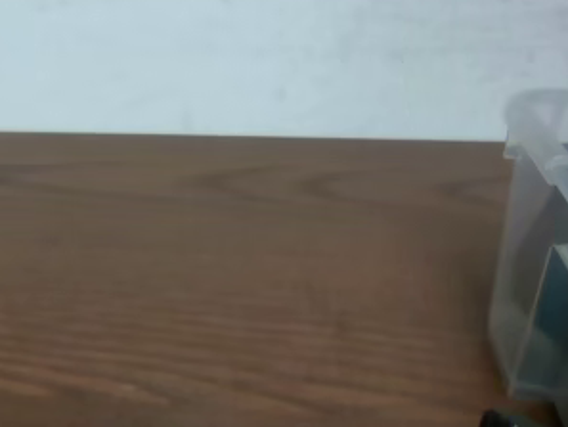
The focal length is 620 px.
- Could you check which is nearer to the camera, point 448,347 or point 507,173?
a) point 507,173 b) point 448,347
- b)
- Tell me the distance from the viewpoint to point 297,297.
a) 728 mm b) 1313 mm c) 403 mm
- c)
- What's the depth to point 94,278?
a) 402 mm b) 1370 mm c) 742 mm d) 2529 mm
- a)
